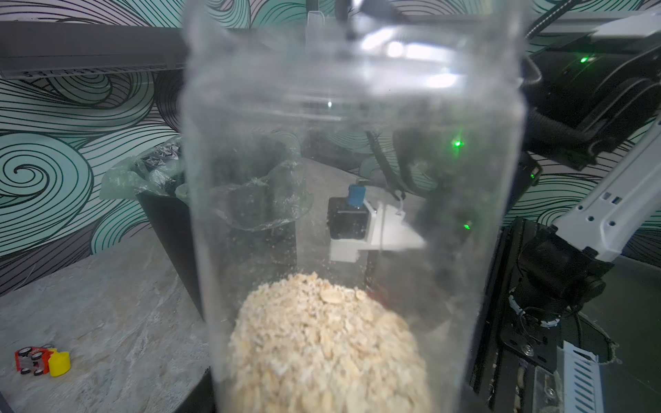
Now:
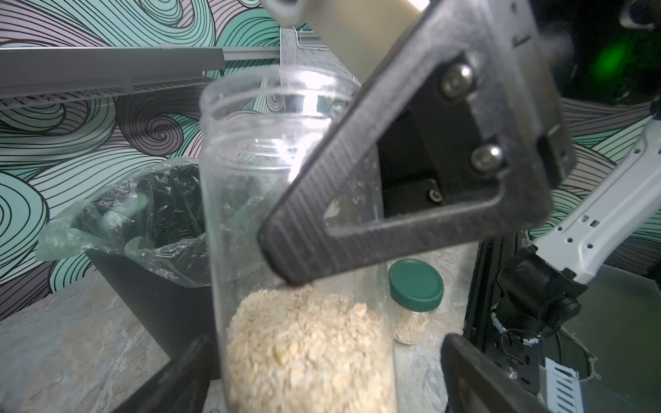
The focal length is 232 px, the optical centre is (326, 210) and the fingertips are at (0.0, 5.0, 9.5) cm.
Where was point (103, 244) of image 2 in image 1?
[155, 188]
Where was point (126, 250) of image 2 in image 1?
[177, 192]
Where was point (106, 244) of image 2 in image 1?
[158, 189]
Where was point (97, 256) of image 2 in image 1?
[150, 198]
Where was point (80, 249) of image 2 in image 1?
[138, 189]
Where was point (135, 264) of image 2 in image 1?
[182, 208]
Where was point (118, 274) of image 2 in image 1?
[165, 218]
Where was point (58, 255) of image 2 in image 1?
[120, 193]
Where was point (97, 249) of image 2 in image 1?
[151, 191]
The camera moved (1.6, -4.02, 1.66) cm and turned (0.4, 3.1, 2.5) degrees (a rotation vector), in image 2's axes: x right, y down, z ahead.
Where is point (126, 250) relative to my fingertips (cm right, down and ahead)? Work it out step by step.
Match in image 1: (177, 192)
Lens distortion: small, but non-square pixels can throw off triangulation
Depth by eye: about 20.2 cm
Right of the camera: about -17.4 cm
Down from the camera: about 3.2 cm
From the fingertips = (right, down, depth) - fingertips = (-17.4, 3.2, 20.2) - (0.0, 5.0, 9.5) = (-17.4, -1.8, 10.7) cm
Would the fingertips close on that exact spot? no
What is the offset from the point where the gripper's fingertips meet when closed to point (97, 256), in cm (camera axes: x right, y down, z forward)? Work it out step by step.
Match in image 1: (150, 198)
Lens distortion: small, but non-square pixels can throw off triangulation
Depth by eye: about 21.4 cm
Right of the camera: about -21.1 cm
Down from the camera: about 3.9 cm
From the fingertips = (right, down, depth) - fingertips = (-21.1, 3.9, 21.4) - (0.0, 5.0, 9.5) = (-21.1, -1.1, 11.9) cm
Would the fingertips close on that exact spot? no
